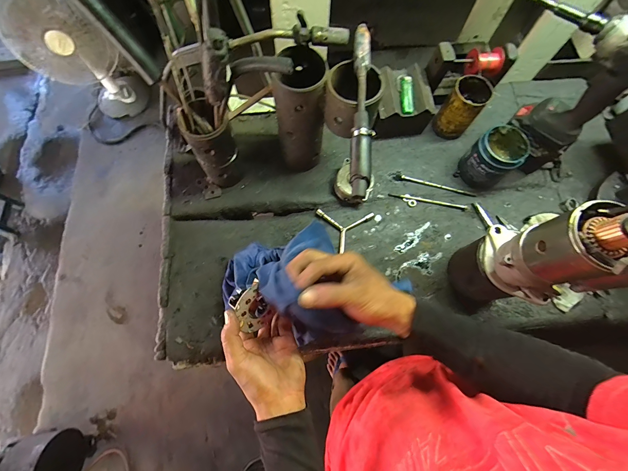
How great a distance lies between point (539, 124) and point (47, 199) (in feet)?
8.27

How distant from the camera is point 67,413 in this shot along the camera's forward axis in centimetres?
125.5

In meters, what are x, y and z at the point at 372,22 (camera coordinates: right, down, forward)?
(0.475, -1.742, 2.371)

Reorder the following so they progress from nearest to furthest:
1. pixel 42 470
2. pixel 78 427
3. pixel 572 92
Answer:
pixel 572 92 < pixel 42 470 < pixel 78 427

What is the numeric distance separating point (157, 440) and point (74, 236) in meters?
1.07

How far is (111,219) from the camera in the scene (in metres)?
1.53

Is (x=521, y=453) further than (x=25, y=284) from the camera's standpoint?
No

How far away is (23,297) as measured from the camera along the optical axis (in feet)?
5.46

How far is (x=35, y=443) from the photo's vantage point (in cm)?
105.2

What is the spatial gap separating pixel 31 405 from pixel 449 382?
2126 millimetres

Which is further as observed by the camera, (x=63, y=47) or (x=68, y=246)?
(x=68, y=246)

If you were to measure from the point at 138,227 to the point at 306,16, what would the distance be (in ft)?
4.44

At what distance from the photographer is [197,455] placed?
3.902 ft

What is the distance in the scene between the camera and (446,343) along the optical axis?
343 mm

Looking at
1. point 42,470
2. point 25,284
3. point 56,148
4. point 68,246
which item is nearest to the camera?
point 42,470

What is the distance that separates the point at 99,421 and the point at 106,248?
2.597 feet

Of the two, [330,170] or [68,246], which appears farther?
[68,246]

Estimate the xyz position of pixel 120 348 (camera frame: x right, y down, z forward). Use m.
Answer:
(-0.904, 0.528, 1.353)

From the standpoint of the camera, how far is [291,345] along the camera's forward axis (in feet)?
1.32

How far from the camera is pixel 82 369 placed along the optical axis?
1.31m

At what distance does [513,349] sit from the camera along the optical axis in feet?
1.09

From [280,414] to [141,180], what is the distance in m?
1.66

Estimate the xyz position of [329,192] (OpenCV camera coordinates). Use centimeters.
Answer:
(3.4, -9.6, 64.1)
